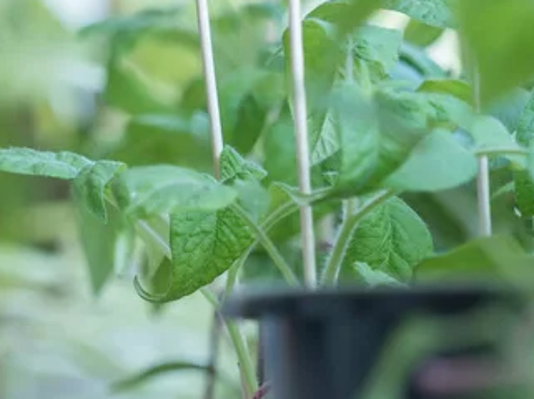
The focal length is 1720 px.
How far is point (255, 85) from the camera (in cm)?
65.8
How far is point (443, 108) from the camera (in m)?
0.499
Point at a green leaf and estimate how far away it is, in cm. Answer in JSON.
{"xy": [217, 228], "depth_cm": 52.0}
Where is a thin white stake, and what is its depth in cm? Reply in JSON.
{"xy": [481, 175], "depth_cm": 55.8}
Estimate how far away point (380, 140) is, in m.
0.466
